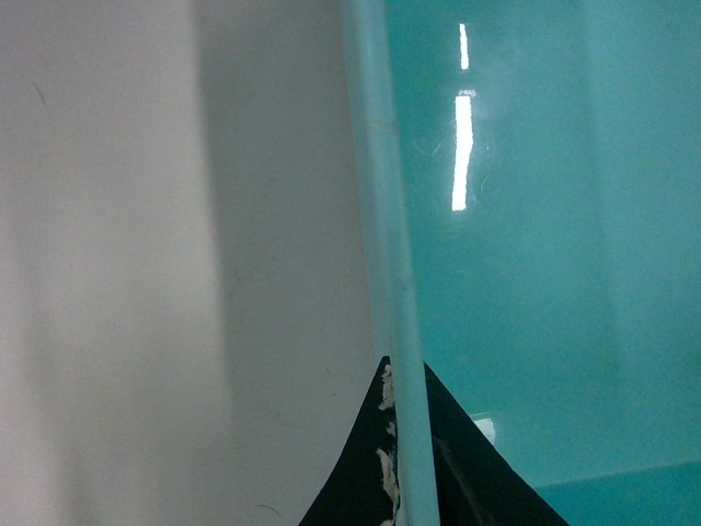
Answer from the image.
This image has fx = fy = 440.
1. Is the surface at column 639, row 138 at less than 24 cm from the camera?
yes
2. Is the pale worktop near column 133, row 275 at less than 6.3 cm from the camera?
no
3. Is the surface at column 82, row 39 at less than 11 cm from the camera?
no
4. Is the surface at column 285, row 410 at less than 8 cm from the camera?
no
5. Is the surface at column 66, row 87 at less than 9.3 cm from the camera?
no
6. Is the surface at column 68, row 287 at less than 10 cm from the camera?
no
